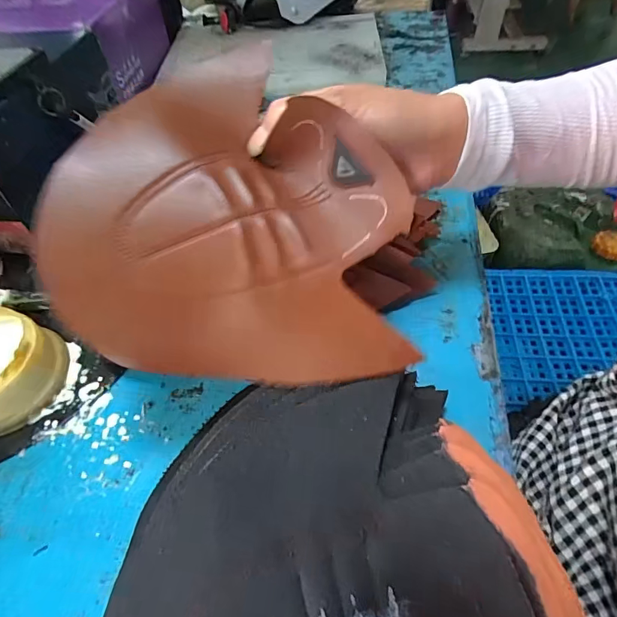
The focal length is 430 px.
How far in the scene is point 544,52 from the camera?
6.409 feet

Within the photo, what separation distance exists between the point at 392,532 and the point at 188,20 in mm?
798

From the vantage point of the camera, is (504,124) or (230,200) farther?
(504,124)

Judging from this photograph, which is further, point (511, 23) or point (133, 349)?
point (511, 23)

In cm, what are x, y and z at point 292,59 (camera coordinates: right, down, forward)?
(-2.2, -33.4, 57.8)

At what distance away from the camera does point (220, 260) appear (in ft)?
0.711

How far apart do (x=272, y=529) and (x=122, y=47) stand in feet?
1.931

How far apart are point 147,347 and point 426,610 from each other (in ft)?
0.551

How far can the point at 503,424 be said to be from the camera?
271 mm

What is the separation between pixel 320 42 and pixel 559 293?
0.623m

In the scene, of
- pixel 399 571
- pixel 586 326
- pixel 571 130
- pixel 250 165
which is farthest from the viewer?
pixel 586 326

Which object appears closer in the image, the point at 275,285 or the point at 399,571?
the point at 399,571

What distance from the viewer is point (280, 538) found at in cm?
18.4

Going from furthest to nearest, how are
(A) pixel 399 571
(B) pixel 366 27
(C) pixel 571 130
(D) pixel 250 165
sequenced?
(B) pixel 366 27, (C) pixel 571 130, (D) pixel 250 165, (A) pixel 399 571

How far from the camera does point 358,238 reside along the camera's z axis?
230mm

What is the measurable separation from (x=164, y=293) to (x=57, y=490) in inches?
5.86

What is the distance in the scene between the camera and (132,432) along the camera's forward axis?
11.11 inches

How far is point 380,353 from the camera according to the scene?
226 mm

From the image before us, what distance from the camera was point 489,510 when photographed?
0.613ft

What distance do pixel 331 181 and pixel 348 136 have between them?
2.6 centimetres

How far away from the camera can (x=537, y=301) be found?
2.724ft

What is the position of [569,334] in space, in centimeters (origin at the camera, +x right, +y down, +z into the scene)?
(47.6, 4.7, 78.5)

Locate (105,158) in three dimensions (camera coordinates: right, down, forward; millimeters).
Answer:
(-108, -79, 228)
